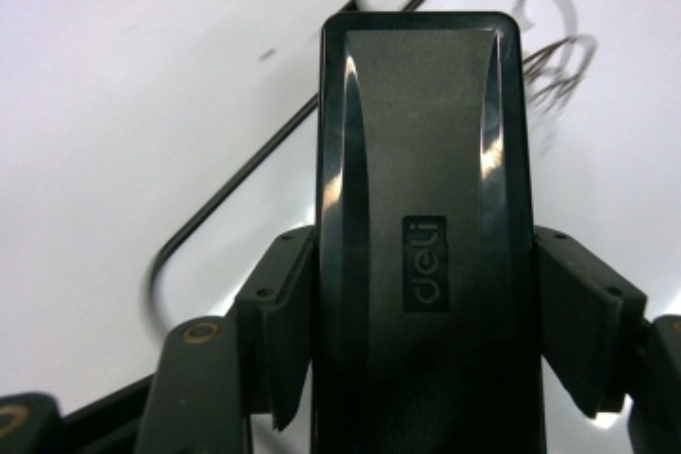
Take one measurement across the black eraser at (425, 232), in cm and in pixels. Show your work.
Actual size ≈ 4.3 cm
Endpoints: (318, 232), (530, 232)
Apparent size = 530 - 318 = 212 px
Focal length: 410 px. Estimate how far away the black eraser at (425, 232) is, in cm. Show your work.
Distance from the camera = focal length * actual size / apparent size = 410 * 4.3 / 212 = 8.3 cm
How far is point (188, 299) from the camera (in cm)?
12.0
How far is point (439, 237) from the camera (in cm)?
8.4
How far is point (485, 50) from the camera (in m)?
0.090
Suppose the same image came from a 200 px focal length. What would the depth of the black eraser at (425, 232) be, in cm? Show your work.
Distance from the camera = focal length * actual size / apparent size = 200 * 4.3 / 212 = 4.1 cm
